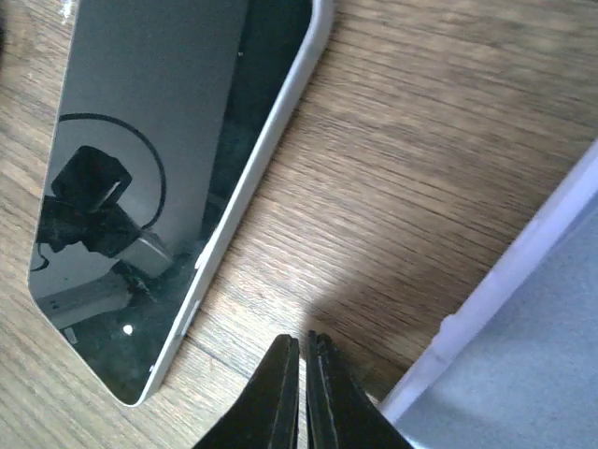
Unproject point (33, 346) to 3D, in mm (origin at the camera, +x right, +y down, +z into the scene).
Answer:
(-122, 57, 167)

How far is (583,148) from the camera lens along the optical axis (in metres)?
0.064

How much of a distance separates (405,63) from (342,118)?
0.056 feet

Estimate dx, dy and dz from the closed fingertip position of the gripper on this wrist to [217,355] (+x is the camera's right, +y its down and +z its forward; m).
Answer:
(-0.027, 0.007, 0.020)

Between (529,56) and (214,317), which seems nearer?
(529,56)

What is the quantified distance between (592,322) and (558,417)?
22 millimetres

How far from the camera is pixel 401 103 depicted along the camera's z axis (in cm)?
7.7

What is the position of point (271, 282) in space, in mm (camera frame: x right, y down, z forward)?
(-7, 16, 100)

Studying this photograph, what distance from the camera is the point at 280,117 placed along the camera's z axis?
82 mm

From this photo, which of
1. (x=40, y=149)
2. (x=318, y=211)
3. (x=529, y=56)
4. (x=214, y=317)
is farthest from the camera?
(x=40, y=149)

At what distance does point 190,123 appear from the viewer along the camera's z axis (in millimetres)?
92

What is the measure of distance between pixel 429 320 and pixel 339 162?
4.2 centimetres

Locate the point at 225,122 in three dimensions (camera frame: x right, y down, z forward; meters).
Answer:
(-0.017, -0.024, 0.086)

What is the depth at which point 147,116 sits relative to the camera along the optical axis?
3.85 inches

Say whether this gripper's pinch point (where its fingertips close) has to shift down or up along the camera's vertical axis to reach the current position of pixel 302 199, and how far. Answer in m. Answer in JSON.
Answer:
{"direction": "up", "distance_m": 0.041}

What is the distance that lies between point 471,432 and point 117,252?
108 millimetres

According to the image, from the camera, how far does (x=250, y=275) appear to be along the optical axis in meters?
0.103

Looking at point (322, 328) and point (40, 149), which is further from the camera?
point (40, 149)

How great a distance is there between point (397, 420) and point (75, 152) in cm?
12.1

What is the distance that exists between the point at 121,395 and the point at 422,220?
119 millimetres

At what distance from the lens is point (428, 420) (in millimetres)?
85

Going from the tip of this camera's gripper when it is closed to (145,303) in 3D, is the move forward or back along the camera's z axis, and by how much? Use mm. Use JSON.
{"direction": "forward", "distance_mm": 17}

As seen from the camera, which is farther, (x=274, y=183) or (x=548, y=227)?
(x=274, y=183)

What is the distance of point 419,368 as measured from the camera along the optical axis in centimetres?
8.3

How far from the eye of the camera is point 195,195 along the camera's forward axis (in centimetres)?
9.5

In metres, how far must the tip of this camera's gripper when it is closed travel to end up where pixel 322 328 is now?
0.009

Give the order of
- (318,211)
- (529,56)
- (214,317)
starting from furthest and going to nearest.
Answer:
(214,317) → (318,211) → (529,56)
